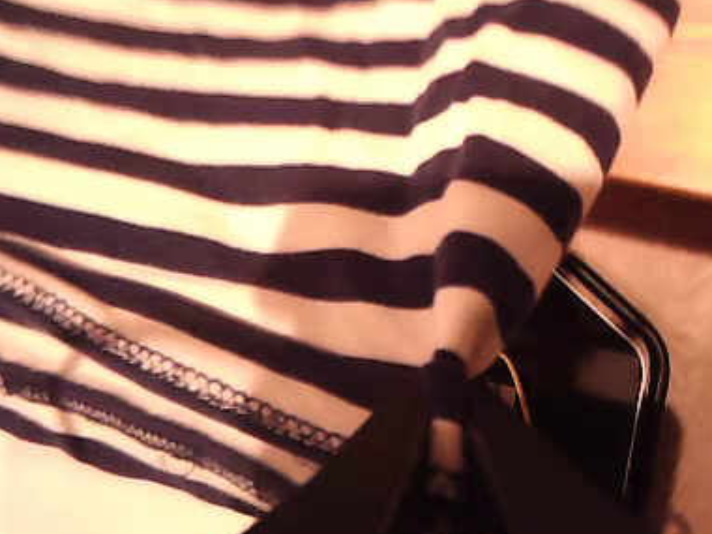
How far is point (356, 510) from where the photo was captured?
91 millimetres

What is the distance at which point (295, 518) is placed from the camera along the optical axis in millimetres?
90

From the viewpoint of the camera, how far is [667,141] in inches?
10.11

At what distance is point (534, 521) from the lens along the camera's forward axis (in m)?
0.087

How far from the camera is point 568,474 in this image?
0.097 metres

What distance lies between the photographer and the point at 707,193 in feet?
0.837

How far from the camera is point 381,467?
10.0cm
